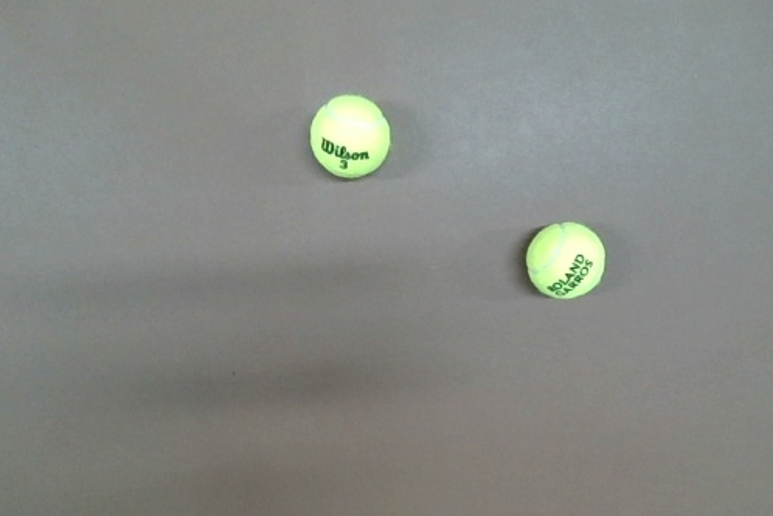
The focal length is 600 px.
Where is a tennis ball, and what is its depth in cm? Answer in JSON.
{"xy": [351, 131], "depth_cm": 48.9}
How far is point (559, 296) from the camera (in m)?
0.535
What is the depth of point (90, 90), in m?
0.538
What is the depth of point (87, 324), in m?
0.590
